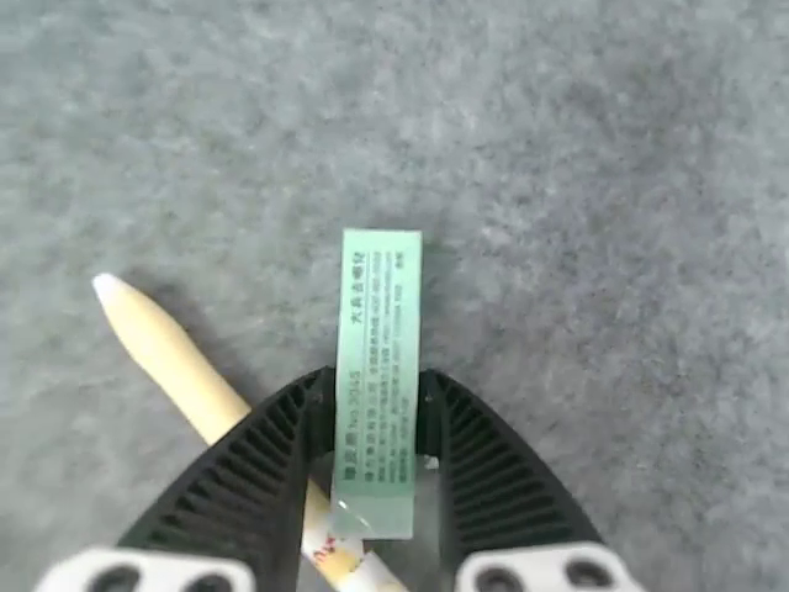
1. Range to the small green stationery box?
117 millimeters from the camera.
2. What's the depth of the cream pen in this frame?
I'd say 116 millimeters.
3. I need the width of the small green stationery box.
The small green stationery box: about 17 millimeters.
4. I'm curious how long the small green stationery box is.
63 millimeters.
